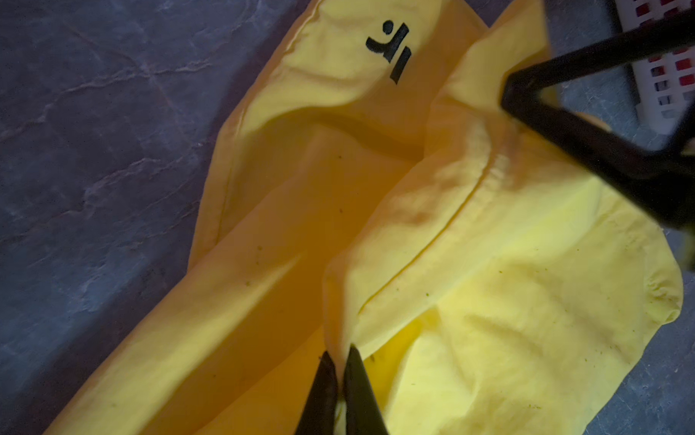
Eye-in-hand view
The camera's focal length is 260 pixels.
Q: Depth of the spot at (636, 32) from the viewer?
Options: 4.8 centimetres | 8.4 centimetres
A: 8.4 centimetres
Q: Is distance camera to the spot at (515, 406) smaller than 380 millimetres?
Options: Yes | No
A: Yes
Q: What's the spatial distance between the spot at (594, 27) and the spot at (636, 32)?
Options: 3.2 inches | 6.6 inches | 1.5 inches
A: 6.6 inches
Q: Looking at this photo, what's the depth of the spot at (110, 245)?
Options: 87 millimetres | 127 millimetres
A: 127 millimetres
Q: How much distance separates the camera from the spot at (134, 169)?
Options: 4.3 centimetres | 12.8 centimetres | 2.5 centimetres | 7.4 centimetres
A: 12.8 centimetres
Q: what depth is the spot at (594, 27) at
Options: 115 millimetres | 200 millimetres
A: 200 millimetres
